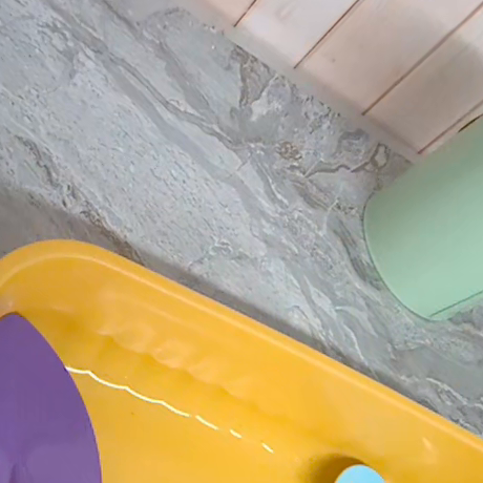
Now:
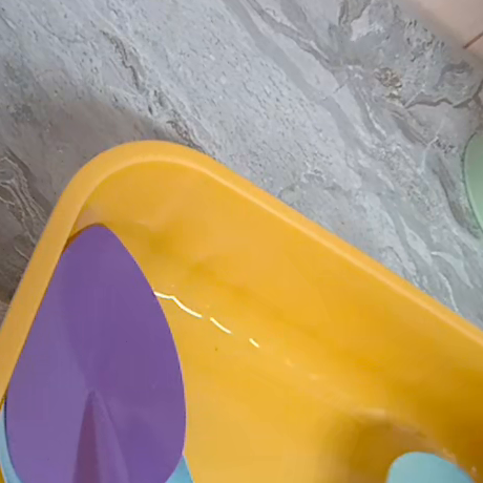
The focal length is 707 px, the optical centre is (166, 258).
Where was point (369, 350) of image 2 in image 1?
[272, 405]
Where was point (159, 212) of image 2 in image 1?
[68, 299]
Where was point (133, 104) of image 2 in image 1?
[48, 199]
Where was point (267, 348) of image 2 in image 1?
[180, 411]
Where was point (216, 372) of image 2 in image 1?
[134, 438]
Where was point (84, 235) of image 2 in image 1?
out of view
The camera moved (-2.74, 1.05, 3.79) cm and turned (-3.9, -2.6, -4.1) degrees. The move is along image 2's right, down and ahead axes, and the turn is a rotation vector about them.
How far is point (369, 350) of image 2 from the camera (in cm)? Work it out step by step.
In image 1: (272, 405)
Lens distortion: small, but non-square pixels can throw off triangulation
Depth by eye ≈ 33.1 cm
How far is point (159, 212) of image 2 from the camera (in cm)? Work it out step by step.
In image 1: (68, 299)
Lens distortion: small
Without the rotation = (68, 299) rotated by (3.9, 2.6, 4.1) degrees = (100, 245)
Parallax in x = 100 − 159 = -59 px
Pixels from centre = 100 − 166 = -66 px
Depth = (focal length × move right − pixels from centre × move ahead) / parallax = (707 × (-2.74) − (-66) × 3.79) / (-59) = (-1937.18 − (-250.14)) / (-59) = -1687.04 / (-59) = 28.6 cm
